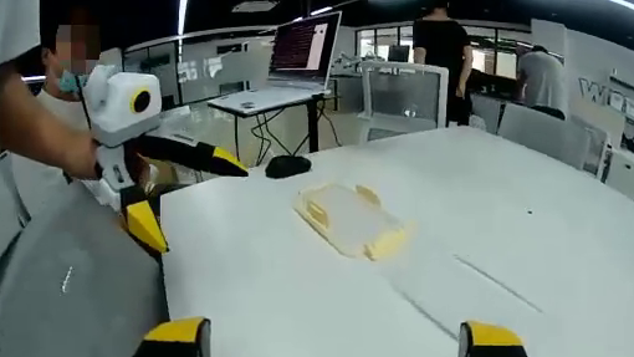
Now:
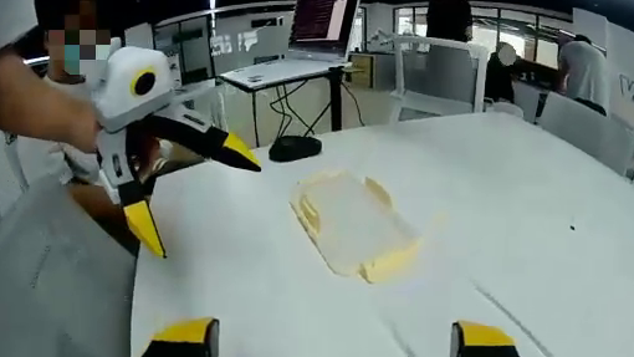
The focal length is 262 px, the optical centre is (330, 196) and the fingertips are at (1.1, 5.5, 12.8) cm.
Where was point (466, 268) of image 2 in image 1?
[450, 246]
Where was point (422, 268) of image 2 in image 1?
[413, 248]
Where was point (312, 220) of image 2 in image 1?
[320, 217]
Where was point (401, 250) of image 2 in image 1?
[395, 235]
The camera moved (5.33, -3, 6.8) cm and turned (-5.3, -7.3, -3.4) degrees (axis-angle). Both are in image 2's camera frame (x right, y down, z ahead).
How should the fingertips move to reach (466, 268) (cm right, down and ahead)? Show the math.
Match in image 1: (450, 246)
Lens distortion: too large to triangulate
Depth ≈ 25.3 cm
Right of the camera ≈ 14.9 cm
Down from the camera ≈ 7.9 cm
From the fingertips = (right, down, depth) - fingertips = (14.9, 7.9, 25.3) - (1.1, 5.5, 12.8) = (13.8, 2.4, 12.5) cm
Is that point where the fingertips would close? no
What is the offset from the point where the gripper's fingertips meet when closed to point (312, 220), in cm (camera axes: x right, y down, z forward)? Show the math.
Match in image 1: (320, 217)
Lens distortion: small
Corrected for the turn = (320, 217) rotated by (5.3, 7.3, 3.4) degrees = (353, 193)
Disparity in x = 353 - 312 = 41 px
Pixels from centre = 353 - 330 = 23 px
Depth = (focal length × move right - pixels from centre × move ahead) / disparity = (262 × 5.33 - 23 × 6.8) / 41 = (1396.46 - 156.4) / 41 = 1240.06 / 41 = 30.2 cm
Right of the camera = (x - centre x) × depth / focal length = (312 - 330) × 30.2 / 262 = -2.1 cm
Down from the camera = (y - centre y) × depth / focal length = (220 - 196) × 30.2 / 262 = 2.8 cm
From the fingertips = (right, down, depth) - fingertips = (-2.1, 2.8, 30.2) - (1.1, 5.5, 12.8) = (-3.2, -2.7, 17.4) cm
Is that point where the fingertips would close? no
